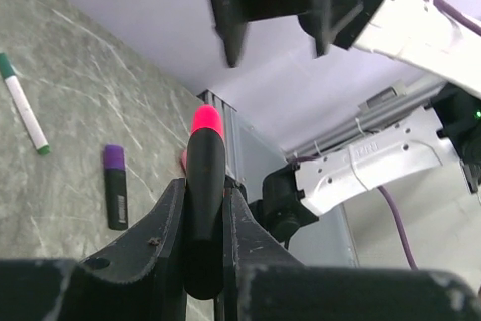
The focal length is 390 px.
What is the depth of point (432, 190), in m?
1.31
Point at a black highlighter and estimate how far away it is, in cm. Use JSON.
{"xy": [114, 153], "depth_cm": 48.5}
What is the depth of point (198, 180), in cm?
13.5
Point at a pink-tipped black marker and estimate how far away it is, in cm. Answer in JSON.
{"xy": [205, 148], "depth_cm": 15.4}
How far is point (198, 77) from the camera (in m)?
0.75
